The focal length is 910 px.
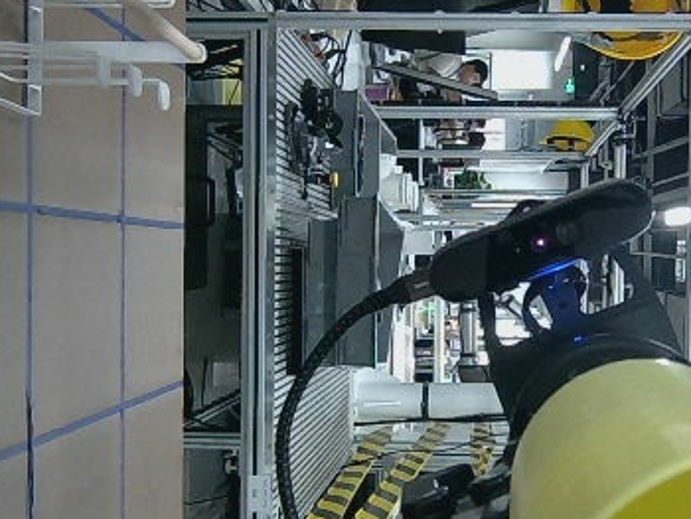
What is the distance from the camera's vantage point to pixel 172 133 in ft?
4.51

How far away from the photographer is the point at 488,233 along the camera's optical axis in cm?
35.2

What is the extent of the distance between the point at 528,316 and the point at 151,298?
1002 mm

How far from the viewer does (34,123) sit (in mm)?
971

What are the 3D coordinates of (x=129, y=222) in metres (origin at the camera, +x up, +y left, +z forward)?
(0.048, 0.275, 1.219)

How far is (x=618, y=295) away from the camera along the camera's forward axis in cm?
38.4

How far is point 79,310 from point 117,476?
24.2cm

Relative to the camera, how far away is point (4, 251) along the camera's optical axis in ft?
3.01

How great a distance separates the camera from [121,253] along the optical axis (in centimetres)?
119.2

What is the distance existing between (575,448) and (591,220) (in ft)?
0.51

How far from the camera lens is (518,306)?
0.36 metres

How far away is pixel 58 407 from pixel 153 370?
27.8 centimetres

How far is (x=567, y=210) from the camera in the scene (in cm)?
33.6

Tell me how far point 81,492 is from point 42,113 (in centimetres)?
43.1

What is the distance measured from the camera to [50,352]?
101.0 cm

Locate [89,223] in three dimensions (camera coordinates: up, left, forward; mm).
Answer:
(40, 292, 1099)

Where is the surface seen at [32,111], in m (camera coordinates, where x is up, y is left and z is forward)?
(0.147, 0.309, 0.959)

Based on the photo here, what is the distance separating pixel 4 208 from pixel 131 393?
0.38 meters
